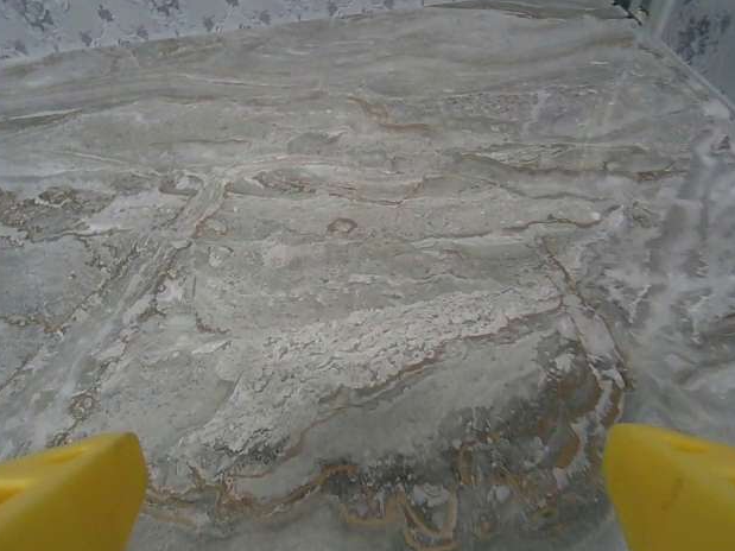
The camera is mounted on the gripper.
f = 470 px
The scene depth at the surface at (448, 532) is 14.4cm.
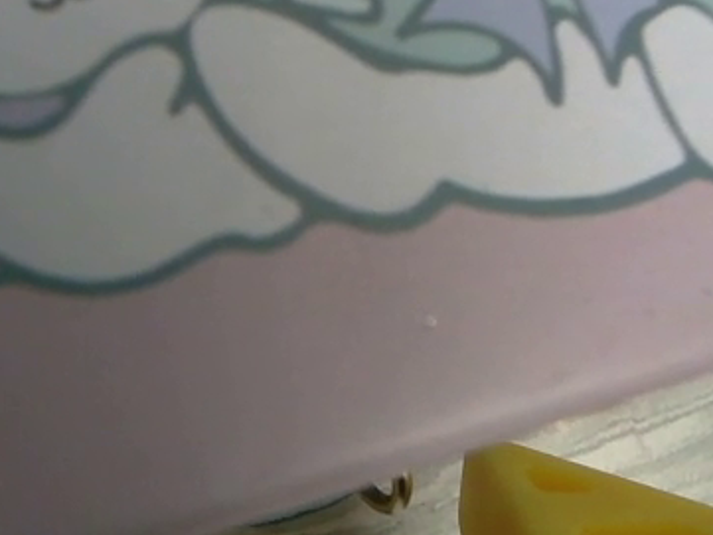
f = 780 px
The scene depth at the surface at (443, 468) is 11.6cm.
